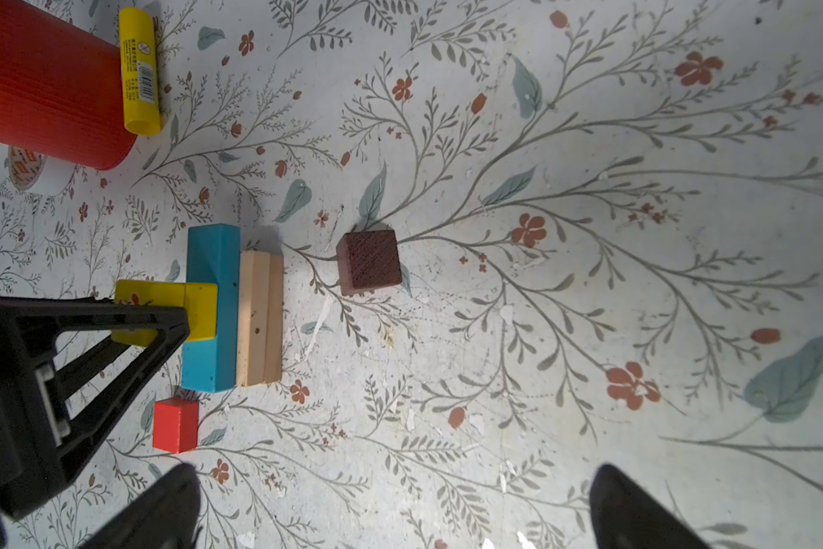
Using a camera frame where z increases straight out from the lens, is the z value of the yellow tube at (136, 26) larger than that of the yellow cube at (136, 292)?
yes
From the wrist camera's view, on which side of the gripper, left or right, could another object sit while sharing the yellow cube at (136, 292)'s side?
left
